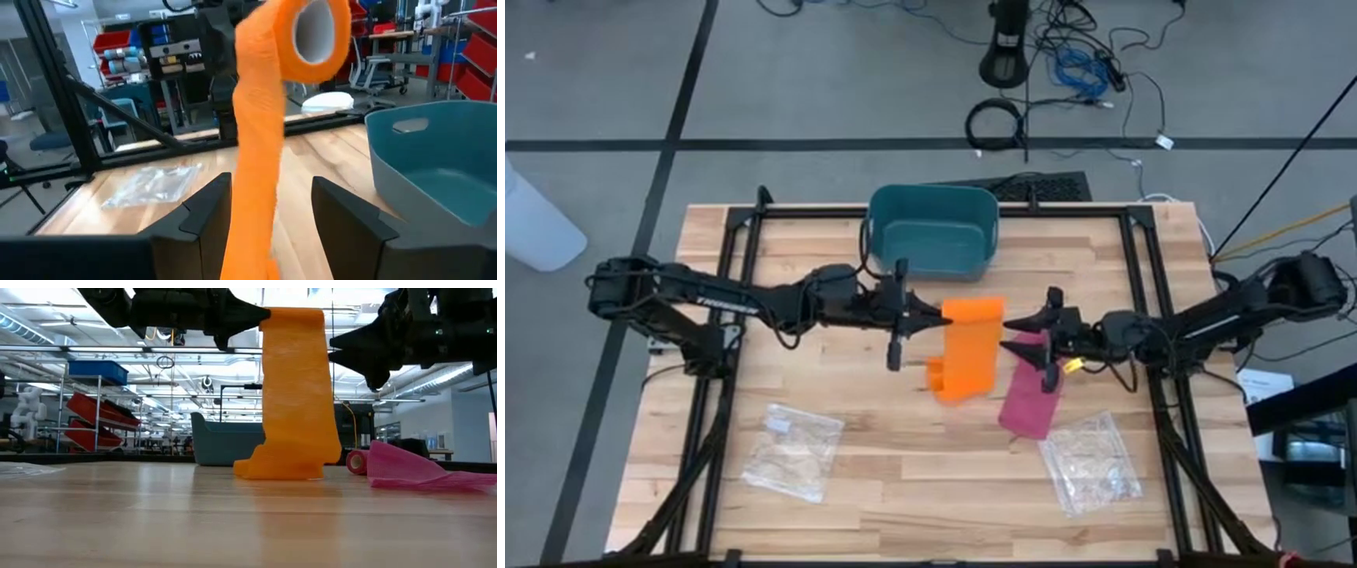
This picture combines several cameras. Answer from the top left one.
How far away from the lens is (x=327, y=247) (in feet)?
0.293

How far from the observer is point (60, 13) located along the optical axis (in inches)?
153.85

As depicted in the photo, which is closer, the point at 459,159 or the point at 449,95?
the point at 459,159

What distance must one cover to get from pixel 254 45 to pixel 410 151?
0.402 metres

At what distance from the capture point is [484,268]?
3.7 centimetres

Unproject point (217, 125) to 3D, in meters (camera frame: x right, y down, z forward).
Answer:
(-0.083, -0.040, 0.655)

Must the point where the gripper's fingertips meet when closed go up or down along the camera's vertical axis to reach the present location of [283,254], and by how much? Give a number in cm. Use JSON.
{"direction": "down", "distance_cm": 12.1}

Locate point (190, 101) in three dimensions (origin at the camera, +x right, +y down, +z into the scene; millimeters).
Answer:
(-766, -512, 3251)

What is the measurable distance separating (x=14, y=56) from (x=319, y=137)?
4611mm

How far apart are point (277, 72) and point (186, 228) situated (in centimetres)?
7.1

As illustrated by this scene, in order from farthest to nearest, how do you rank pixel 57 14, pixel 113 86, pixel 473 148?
pixel 57 14
pixel 113 86
pixel 473 148

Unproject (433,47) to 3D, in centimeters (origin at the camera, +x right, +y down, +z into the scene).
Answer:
(208.0, -105.5, 282.1)

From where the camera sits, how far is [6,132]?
10.558 feet

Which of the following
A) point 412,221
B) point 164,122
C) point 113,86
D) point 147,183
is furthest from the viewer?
point 164,122

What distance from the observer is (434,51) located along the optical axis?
9.233 feet

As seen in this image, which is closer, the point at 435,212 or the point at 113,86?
the point at 435,212

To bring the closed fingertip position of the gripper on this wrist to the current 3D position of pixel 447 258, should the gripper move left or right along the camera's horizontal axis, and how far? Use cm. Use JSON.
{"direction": "right", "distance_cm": 2.4}

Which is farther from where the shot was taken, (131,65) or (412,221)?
(131,65)

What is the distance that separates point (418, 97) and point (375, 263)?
401.6cm

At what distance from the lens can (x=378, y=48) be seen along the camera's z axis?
11.874 feet

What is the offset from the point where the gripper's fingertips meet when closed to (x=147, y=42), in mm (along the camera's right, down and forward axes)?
(-108, -113, 130)

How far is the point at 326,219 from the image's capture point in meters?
0.090

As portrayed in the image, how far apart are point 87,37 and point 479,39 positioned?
15.886 feet

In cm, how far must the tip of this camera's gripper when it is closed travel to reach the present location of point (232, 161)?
46.7

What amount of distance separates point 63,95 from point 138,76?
6.124 ft

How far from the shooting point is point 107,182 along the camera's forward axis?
0.565m

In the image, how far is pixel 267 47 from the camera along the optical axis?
0.103m
